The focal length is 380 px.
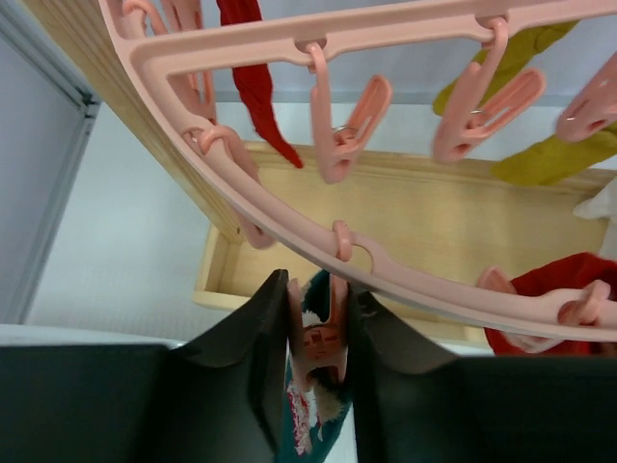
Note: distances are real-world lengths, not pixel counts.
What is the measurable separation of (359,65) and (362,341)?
570 mm

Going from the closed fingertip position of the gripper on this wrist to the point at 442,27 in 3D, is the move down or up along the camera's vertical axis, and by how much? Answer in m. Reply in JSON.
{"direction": "up", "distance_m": 0.085}

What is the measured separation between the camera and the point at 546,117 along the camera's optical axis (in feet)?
1.865

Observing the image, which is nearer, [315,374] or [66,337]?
[315,374]

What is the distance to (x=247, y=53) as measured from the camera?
4.59 inches

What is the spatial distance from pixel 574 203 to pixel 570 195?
0.012m

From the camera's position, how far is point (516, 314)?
4.48 inches

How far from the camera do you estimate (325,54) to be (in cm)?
11.6

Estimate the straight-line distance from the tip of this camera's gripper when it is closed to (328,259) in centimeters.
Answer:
4.5

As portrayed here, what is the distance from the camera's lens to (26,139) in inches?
23.64

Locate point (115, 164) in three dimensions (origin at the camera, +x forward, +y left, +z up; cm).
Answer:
(61.1, 32.4, 11.0)

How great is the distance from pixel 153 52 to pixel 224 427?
10.7cm

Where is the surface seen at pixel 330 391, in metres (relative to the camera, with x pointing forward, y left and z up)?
(0.128, -0.006, -0.054)

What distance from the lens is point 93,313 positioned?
1.715ft

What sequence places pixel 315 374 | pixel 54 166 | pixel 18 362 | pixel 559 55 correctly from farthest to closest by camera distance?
1. pixel 54 166
2. pixel 559 55
3. pixel 315 374
4. pixel 18 362

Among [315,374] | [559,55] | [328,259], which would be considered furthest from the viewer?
[559,55]

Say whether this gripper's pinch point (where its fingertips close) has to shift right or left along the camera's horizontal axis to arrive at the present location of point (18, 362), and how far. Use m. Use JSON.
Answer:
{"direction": "left", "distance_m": 0.028}

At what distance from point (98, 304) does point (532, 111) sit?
704 millimetres

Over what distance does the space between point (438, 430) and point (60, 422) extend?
3.4 centimetres

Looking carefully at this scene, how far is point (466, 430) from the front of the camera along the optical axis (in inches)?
1.19

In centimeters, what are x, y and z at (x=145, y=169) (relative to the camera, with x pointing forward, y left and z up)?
(60.1, 27.0, 10.1)

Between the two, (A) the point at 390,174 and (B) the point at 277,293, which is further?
(A) the point at 390,174

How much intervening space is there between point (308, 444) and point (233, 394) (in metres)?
0.086

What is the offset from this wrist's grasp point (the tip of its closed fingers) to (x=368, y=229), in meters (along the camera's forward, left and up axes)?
(0.376, -0.076, 0.023)

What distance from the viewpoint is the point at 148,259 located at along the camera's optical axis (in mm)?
545

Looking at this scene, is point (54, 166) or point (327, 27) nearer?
point (327, 27)

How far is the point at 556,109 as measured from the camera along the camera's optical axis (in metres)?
0.571
